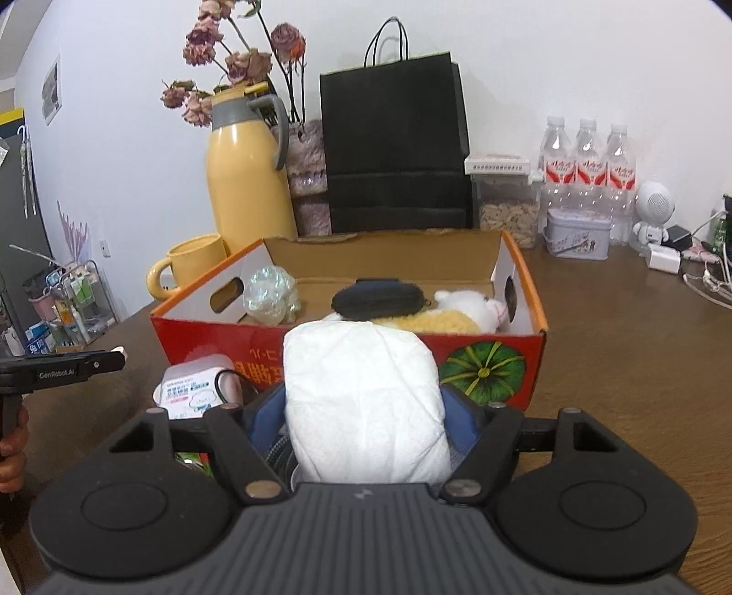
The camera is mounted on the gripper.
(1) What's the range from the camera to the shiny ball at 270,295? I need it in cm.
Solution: 34.9
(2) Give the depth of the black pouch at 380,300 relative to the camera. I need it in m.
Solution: 0.258
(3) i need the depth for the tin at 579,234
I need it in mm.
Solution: 444
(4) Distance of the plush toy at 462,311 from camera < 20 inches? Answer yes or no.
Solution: yes
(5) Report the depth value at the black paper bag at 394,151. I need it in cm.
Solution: 53.1
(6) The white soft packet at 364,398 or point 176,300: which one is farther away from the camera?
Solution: point 176,300
